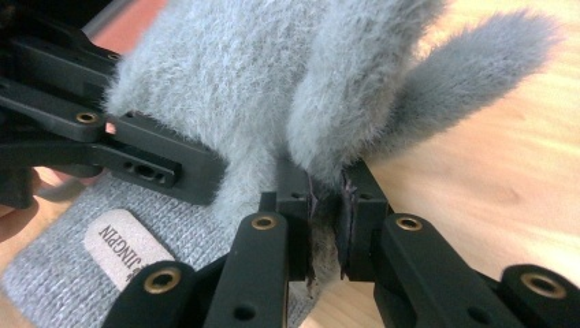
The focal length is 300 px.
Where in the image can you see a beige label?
[127, 249]

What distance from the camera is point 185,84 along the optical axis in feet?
0.32

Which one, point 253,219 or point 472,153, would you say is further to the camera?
point 472,153

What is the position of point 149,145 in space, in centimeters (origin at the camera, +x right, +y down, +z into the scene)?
(-5.4, -0.7, 11.5)

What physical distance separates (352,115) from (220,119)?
4.2 centimetres

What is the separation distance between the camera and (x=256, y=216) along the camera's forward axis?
76mm

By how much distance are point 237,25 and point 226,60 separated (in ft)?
0.04

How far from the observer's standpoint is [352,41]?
8.1 centimetres

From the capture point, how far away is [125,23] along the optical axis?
0.35 metres

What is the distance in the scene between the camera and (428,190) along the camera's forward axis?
0.696ft

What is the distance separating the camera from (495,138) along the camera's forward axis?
0.21m

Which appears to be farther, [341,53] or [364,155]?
[364,155]

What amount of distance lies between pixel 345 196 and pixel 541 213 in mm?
168

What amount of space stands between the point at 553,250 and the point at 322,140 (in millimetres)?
173

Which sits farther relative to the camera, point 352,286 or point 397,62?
point 352,286

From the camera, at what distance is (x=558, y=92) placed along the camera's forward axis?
21.7 centimetres

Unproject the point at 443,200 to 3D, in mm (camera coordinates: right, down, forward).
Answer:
(108, 25, 205)

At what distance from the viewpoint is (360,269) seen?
8.5 cm
